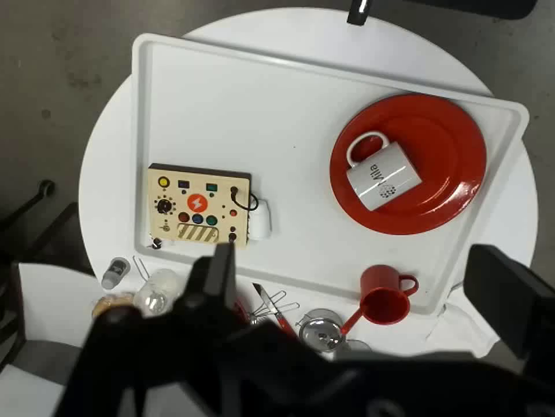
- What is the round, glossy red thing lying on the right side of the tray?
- a red plate
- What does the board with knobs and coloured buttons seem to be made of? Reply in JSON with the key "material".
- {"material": "wood"}
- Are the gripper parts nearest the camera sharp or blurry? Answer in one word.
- Blurry
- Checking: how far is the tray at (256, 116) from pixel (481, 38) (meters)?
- Roughly 0.957 m.
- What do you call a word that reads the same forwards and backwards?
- A word that reads the same in both directions is called a palindrome.
